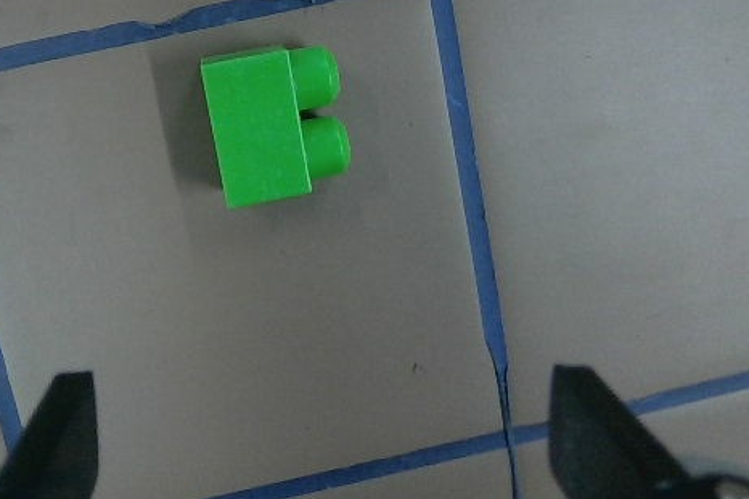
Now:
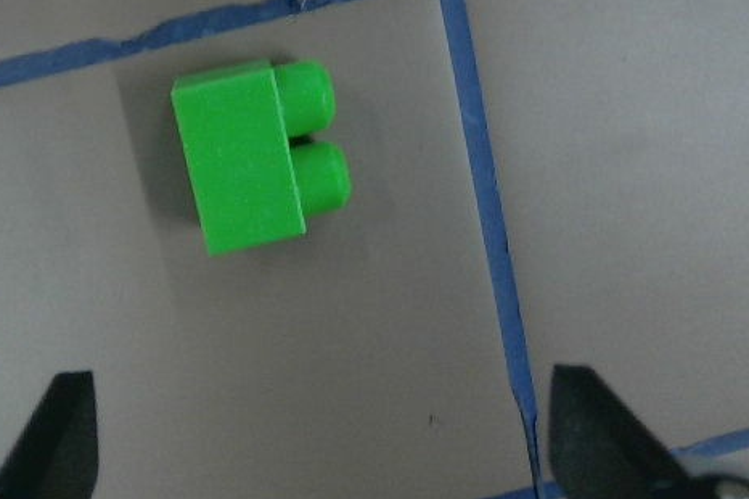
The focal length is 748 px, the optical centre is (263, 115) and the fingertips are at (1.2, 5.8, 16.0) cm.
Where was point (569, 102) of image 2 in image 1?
[540, 92]
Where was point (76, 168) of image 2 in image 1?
[111, 133]
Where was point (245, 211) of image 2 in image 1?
[260, 171]
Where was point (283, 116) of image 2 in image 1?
[295, 92]
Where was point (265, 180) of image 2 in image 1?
[278, 145]
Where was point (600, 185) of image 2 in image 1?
[565, 165]
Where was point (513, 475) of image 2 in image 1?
[486, 420]
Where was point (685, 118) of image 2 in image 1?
[640, 109]
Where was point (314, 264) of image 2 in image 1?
[316, 222]
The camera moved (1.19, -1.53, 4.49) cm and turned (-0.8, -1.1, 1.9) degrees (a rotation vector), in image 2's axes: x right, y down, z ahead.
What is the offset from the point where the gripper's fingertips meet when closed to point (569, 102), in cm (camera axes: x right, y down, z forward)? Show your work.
In image 1: (540, 92)
Lens distortion: small
Without the rotation = (540, 92) rotated by (0.8, 1.1, -1.9) degrees = (556, 72)
Disparity in y = 72 - 102 = -30 px
Pixels from centre = 72 - 115 = -43 px
Depth = (focal length * move down - pixels from centre * move ahead) / disparity = (748 * (-1.53) - (-43) * 4.49) / (-30) = (-1144.44 - (-193.07)) / (-30) = -951.37 / (-30) = 31.7 cm
Right of the camera = (x - centre x) * depth / focal length = (569 - 263) * 31.7 / 748 = 13.0 cm
Down from the camera = (y - centre y) * depth / focal length = (102 - 115) * 31.7 / 748 = -0.6 cm
From the fingertips = (right, down, depth) - fingertips = (13.0, -0.6, 31.7) - (1.2, 5.8, 16.0) = (11.8, -6.4, 15.7) cm
Would closing now pinch that exact spot? no
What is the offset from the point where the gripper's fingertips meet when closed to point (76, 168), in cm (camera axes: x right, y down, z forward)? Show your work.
In image 1: (111, 133)
Lens distortion: small
Without the rotation = (111, 133) rotated by (0.8, 1.1, -1.9) degrees = (126, 127)
Disparity in x = 126 - 76 = 50 px
Pixels from centre = 126 - 263 = -137 px
Depth = (focal length * move right - pixels from centre * move ahead) / disparity = (748 * 1.19 - (-137) * 4.49) / 50 = (890.12 - (-615.13)) / 50 = 1505.25 / 50 = 30.1 cm
Right of the camera = (x - centre x) * depth / focal length = (76 - 263) * 30.1 / 748 = -7.5 cm
Down from the camera = (y - centre y) * depth / focal length = (168 - 115) * 30.1 / 748 = 2.1 cm
From the fingertips = (right, down, depth) - fingertips = (-7.5, 2.1, 30.1) - (1.2, 5.8, 16.0) = (-8.7, -3.7, 14.1) cm
Would closing now pinch that exact spot? no
